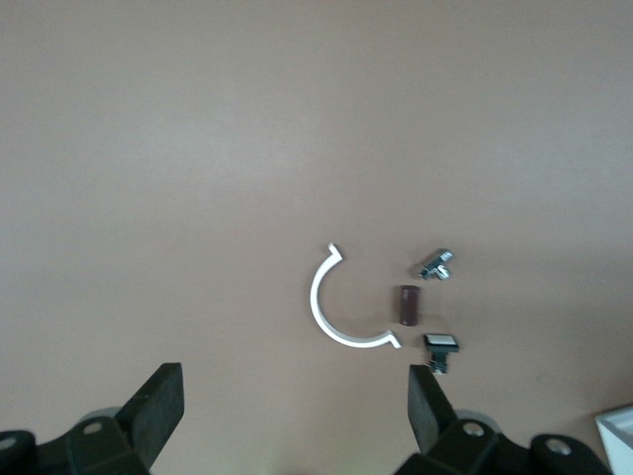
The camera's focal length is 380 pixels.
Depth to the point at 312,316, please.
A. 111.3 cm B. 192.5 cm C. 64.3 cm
C.
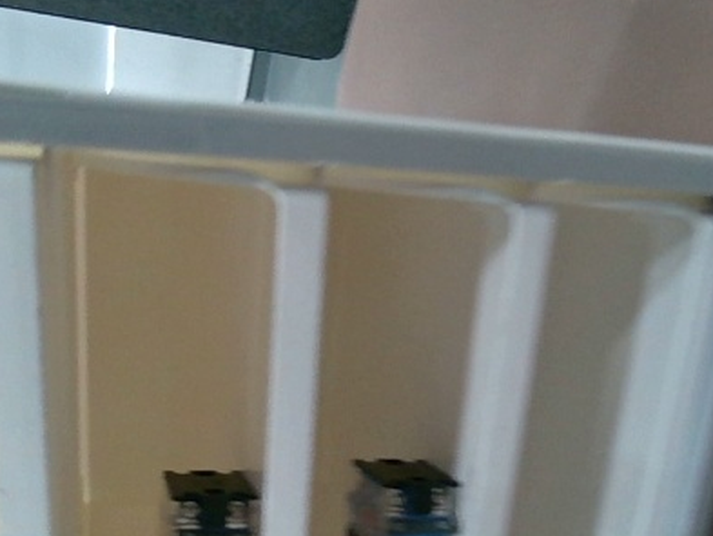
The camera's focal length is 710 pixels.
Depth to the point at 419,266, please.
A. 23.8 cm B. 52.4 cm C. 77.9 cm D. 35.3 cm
A.
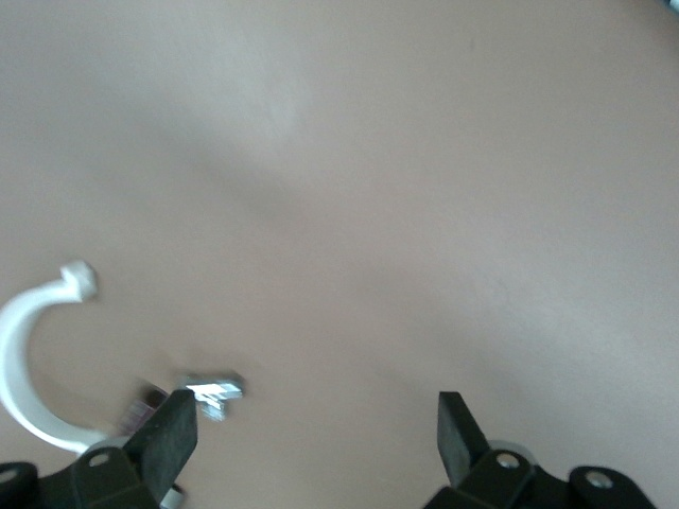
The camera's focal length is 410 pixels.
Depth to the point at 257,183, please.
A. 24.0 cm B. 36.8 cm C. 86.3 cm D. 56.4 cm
B.
